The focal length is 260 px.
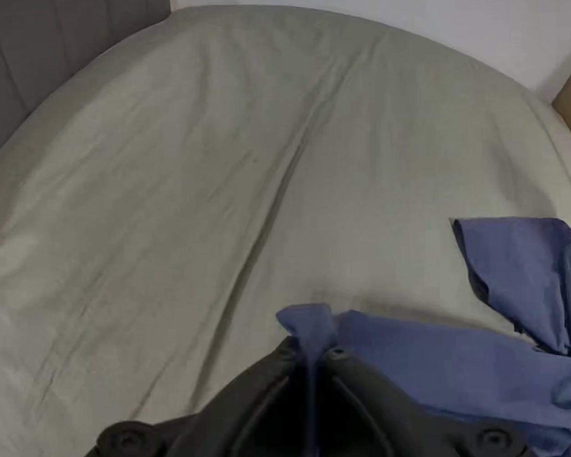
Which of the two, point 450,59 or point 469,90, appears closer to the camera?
point 469,90

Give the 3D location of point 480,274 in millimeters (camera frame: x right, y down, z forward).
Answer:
(168, 40, 179)

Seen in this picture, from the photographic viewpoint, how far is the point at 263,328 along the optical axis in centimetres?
16.0

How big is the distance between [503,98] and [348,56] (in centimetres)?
41.6

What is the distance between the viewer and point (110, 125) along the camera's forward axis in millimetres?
265

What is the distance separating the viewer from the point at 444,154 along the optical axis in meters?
0.264

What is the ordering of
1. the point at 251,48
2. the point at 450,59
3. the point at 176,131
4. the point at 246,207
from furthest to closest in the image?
1. the point at 450,59
2. the point at 251,48
3. the point at 176,131
4. the point at 246,207

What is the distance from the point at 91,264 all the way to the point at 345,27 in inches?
27.68

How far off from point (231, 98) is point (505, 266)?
353mm

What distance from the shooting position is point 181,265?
0.589 feet

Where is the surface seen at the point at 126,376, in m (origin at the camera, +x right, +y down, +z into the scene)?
(-0.110, 0.099, 0.135)

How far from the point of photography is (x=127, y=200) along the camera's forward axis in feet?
0.680

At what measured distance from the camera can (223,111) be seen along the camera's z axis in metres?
0.276

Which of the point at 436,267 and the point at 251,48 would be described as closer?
the point at 436,267

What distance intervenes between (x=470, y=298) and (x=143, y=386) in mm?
256

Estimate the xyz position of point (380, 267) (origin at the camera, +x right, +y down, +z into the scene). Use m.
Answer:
(0.072, 0.030, 0.186)

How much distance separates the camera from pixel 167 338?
5.98 inches

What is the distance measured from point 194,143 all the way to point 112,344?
19.7 centimetres

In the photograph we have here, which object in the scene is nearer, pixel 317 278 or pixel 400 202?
pixel 317 278

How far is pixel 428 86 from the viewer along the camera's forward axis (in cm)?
36.3

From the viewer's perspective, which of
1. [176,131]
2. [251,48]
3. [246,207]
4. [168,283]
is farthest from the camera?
[251,48]

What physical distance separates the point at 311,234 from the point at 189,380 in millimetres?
136

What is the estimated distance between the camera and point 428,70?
1.347 feet
